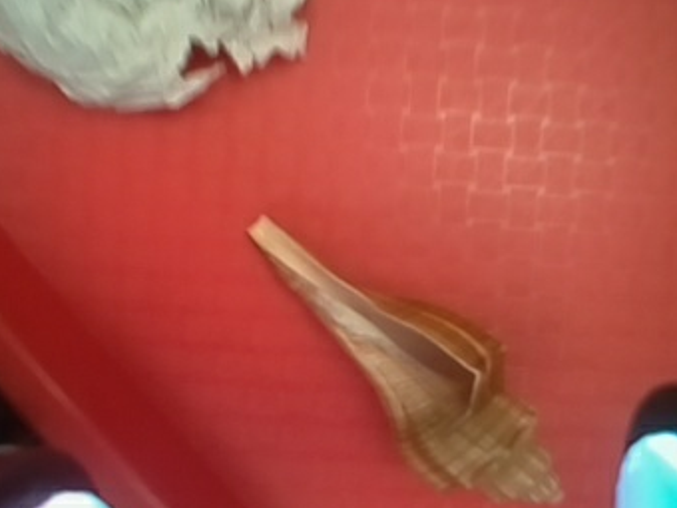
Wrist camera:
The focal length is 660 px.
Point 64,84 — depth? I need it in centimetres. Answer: 14.5
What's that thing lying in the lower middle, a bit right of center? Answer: A brown spiral seashell
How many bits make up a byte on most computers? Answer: Eight
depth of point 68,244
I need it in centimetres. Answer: 15.9
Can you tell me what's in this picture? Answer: A brown spiral seashell with a long narrow end lies on a red surface, with a rough, pale, jagged-edged object at the top left and parts of dark and turquoise things at the bottom corners.
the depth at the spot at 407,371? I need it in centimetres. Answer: 13.9
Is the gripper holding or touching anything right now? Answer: Nothing that I can see
